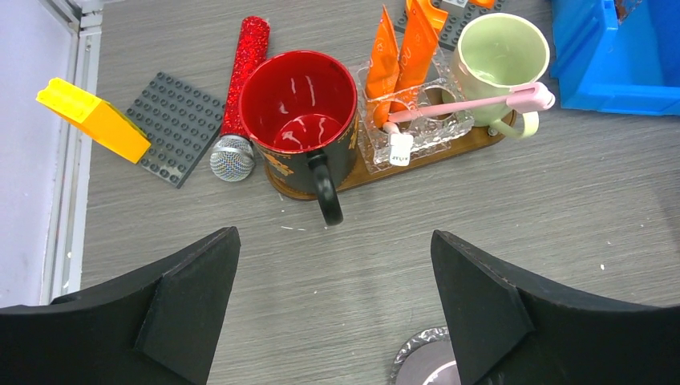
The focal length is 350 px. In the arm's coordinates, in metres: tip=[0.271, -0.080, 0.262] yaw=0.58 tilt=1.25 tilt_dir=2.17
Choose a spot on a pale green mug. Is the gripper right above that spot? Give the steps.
Pale green mug: at (501, 55)
Where the gripper would land: (347, 293)
Error right in the picture: about 0.176 m
Error up in the picture: about 0.243 m
Picture right, in the arm's axes = (cos(yaw), sin(yaw)) = (cos(0.58), sin(0.58)) = (0.836, 0.548)
Picture up, in the arm's axes = (-sin(yaw), cos(yaw)) = (-0.548, 0.836)
Move = error right * picture right + error up * picture up = 0.176 * (0.836, 0.548) + 0.243 * (-0.548, 0.836) = (0.014, 0.300) m
New position = tip + move = (0.271, -0.080) + (0.014, 0.300) = (0.285, 0.220) m
Distance to move = sqrt(0.014^2 + 0.300^2) = 0.300 m
Lined up (within 0.02 m)? 0.300 >= 0.02, so no
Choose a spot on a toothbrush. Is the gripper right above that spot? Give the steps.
Toothbrush: at (530, 98)
Where the gripper would land: (347, 293)
Error right in the picture: about 0.140 m
Error up in the picture: about 0.120 m
Picture right, in the arm's axes = (cos(yaw), sin(yaw)) = (cos(0.58), sin(0.58)) = (0.836, 0.548)
Picture up, in the arm's axes = (-sin(yaw), cos(yaw)) = (-0.548, 0.836)
Move = error right * picture right + error up * picture up = 0.140 * (0.836, 0.548) + 0.120 * (-0.548, 0.836) = (0.051, 0.177) m
New position = tip + move = (0.271, -0.080) + (0.051, 0.177) = (0.322, 0.097) m
Distance to move = sqrt(0.051^2 + 0.177^2) = 0.184 m
Lined up (within 0.02 m)? 0.184 >= 0.02, so no
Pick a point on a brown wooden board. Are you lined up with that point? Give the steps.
Brown wooden board: at (475, 140)
Where the gripper would land: (347, 293)
Error right in the picture: about 0.151 m
Error up in the picture: about 0.165 m
Picture right, in the arm's axes = (cos(yaw), sin(yaw)) = (cos(0.58), sin(0.58)) = (0.836, 0.548)
Picture up, in the arm's axes = (-sin(yaw), cos(yaw)) = (-0.548, 0.836)
Move = error right * picture right + error up * picture up = 0.151 * (0.836, 0.548) + 0.165 * (-0.548, 0.836) = (0.036, 0.221) m
New position = tip + move = (0.271, -0.080) + (0.036, 0.221) = (0.307, 0.141) m
Distance to move = sqrt(0.036^2 + 0.221^2) = 0.224 m
Lined up (within 0.02 m)? 0.224 >= 0.02, so no
